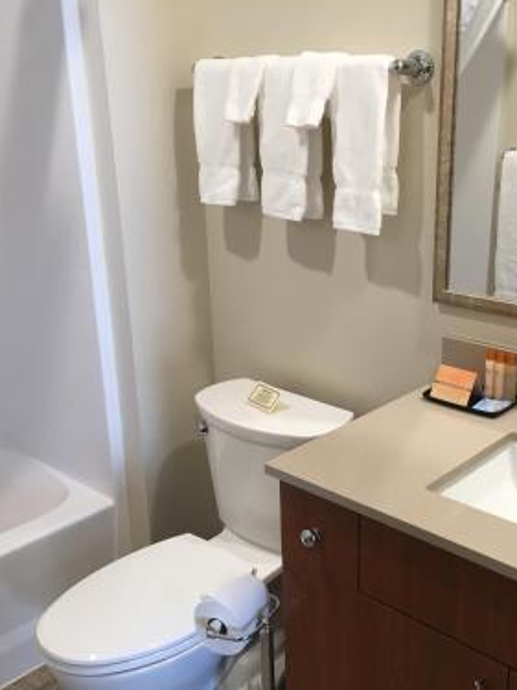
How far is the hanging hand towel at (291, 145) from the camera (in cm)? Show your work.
Endpoints: (291, 56), (290, 220)
True size ≈ 38.4 cm
Size in pixels = sqrt((291 - 290)^2 + (220 - 56)^2) = 164 px
Focal length ≈ 740 px
Distance from the camera = focal length * true size / size in pixels = 740 * 38.4 / 164 = 173.3 cm
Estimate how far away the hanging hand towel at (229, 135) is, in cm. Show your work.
Endpoints: (225, 58), (225, 206)
True size ≈ 36.8 cm
Size in pixels = 206 - 58 = 148 px
Distance from the camera = focal length * true size / size in pixels = 740 * 36.8 / 148 = 184.0 cm
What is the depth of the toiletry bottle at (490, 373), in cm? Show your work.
Endpoints: (491, 349), (488, 397)
True size ≈ 10.4 cm
Size in pixels = sqrt((491 - 488)^2 + (397 - 349)^2) = 48 px
Distance from the camera = focal length * true size / size in pixels = 740 * 10.4 / 48 = 160.3 cm
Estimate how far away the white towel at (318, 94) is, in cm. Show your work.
Endpoints: (323, 52), (295, 127)
True size ≈ 17.7 cm
Size in pixels = sqrt((323 - 295)^2 + (127 - 52)^2) = 80 px
Distance from the camera = focal length * true size / size in pixels = 740 * 17.7 / 80 = 163.7 cm
